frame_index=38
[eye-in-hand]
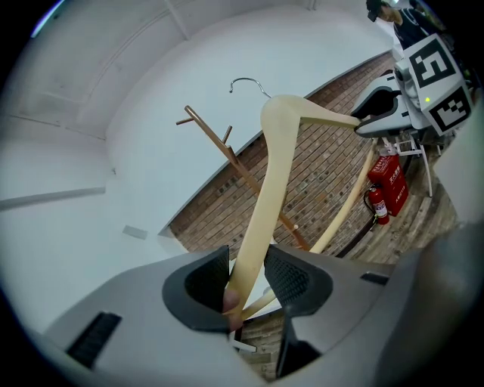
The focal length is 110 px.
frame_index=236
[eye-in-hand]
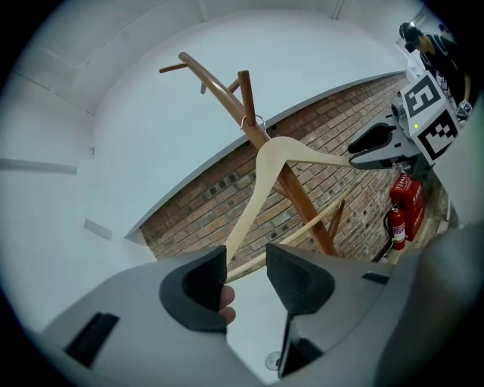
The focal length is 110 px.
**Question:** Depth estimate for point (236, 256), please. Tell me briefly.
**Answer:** Relative to the camera, point (236, 256) sits at a depth of 641 millimeters.

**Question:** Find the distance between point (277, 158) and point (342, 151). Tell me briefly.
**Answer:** From point (277, 158) to point (342, 151) it is 721 millimeters.

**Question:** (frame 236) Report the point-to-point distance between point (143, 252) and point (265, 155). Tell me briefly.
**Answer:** The real-world distance between point (143, 252) and point (265, 155) is approximately 1058 millimeters.

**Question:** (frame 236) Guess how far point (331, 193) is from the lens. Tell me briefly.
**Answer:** Seen from the camera, point (331, 193) lies at a depth of 581 millimeters.

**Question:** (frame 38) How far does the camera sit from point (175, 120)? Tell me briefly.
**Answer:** Looking through the camera, point (175, 120) is about 756 millimeters away.

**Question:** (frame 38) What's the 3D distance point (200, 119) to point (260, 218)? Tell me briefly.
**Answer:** The real-world distance between point (200, 119) and point (260, 218) is approximately 577 millimeters.

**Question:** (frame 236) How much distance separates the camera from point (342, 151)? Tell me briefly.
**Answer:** Along the camera's viewing axis, point (342, 151) is 566 millimeters out.

